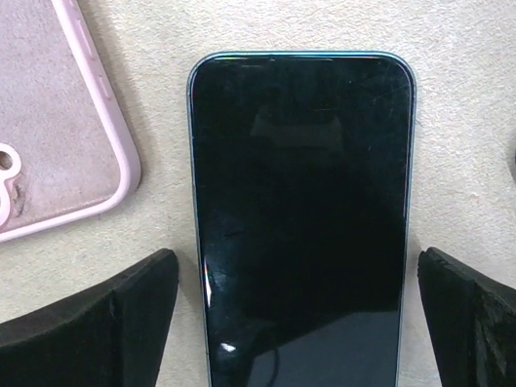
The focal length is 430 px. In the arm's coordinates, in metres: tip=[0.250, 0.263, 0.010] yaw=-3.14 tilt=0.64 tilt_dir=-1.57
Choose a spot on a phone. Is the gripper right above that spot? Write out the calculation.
Phone: at (300, 236)
Spot straight below the gripper: (298, 256)
Gap right in the image ≈ 0.001 m
Gap up in the image ≈ 0.008 m
Image right, in the arm's axes = (cos(yaw), sin(yaw)) = (cos(-3.14), sin(-3.14)) = (-1.000, -0.002)
Image up, in the arm's axes = (-sin(yaw), cos(yaw)) = (0.002, -1.000)
Move = gap right * image right + gap up * image up = 0.001 * (-1.000, -0.002) + 0.008 * (0.002, -1.000) = (-0.001, -0.008) m
Target = tip + move = (0.250, 0.263) + (-0.001, -0.008) = (0.249, 0.255) m
Distance to move = sqrt((-0.001)^2 + (-0.008)^2) = 0.008 m
Lined up (within 0.02 m)? 0.008 < 0.02, so yes
